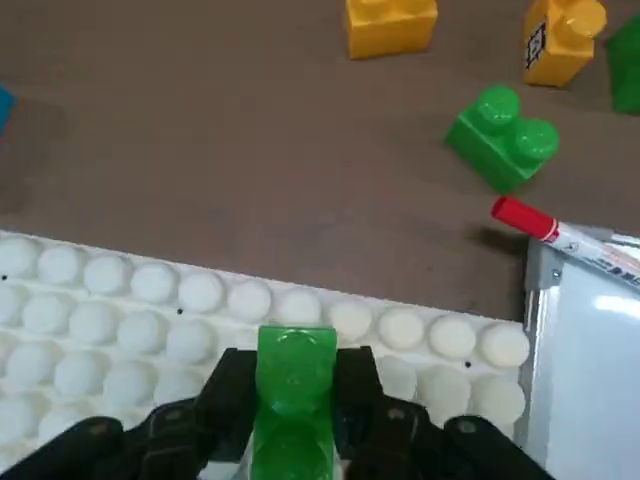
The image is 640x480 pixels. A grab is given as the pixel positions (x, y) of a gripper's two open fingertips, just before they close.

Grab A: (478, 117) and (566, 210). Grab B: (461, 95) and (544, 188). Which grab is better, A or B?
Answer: B

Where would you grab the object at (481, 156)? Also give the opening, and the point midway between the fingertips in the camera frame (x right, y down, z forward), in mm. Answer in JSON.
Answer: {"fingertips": [[456, 104], [540, 183]], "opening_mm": 78, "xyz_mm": [120, -70, 265]}

